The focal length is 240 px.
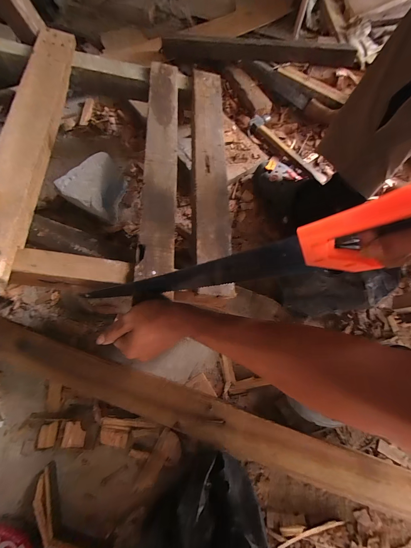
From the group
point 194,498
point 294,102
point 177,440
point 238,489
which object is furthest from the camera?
point 294,102

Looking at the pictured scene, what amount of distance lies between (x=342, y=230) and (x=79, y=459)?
0.502 meters

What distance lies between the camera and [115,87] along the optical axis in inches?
20.97

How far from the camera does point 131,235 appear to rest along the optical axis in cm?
52.4

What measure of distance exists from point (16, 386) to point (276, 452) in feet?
1.496

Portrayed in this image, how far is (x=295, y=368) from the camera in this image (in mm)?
213

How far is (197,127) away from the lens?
49.5 cm

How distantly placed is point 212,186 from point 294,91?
48.1cm

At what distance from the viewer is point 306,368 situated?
209 millimetres

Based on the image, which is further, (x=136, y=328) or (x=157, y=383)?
(x=157, y=383)

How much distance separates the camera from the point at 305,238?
23.0 centimetres

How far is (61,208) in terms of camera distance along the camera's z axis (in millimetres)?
558

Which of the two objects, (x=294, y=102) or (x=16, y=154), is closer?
(x=16, y=154)

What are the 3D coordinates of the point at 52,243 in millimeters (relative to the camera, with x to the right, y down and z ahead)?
(-302, -60, 477)

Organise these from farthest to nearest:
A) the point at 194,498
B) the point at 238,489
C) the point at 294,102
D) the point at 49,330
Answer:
the point at 294,102
the point at 49,330
the point at 238,489
the point at 194,498

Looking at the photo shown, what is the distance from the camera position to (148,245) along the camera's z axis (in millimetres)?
372

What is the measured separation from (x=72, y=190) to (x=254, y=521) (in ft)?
2.089

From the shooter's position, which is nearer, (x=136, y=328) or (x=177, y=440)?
(x=136, y=328)

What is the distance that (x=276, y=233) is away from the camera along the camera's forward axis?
0.525m

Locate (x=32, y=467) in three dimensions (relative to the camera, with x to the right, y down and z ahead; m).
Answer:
(-0.277, 0.309, 0.386)

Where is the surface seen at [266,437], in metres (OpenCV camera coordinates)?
(0.096, 0.259, 0.383)

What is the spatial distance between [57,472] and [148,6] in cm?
126.1

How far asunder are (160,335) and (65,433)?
27.1cm
